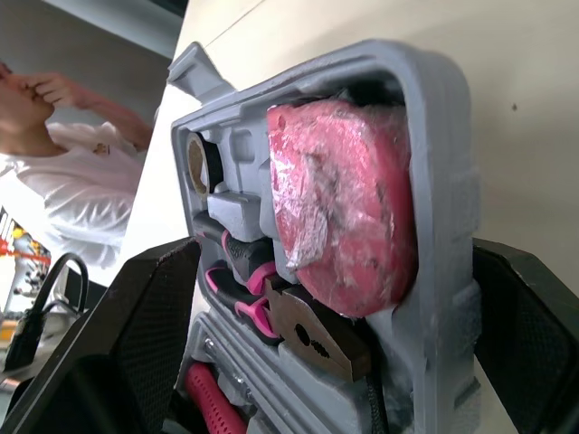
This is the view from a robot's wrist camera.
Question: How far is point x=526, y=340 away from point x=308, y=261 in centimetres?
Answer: 4.8

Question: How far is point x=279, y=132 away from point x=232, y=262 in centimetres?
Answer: 8.4

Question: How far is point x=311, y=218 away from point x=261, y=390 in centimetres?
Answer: 11.6

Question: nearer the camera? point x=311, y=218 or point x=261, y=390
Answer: point x=311, y=218

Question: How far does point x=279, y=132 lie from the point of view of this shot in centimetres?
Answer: 9.4

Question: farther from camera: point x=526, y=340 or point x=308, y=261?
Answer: point x=308, y=261

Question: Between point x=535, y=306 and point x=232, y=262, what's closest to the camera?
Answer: point x=535, y=306

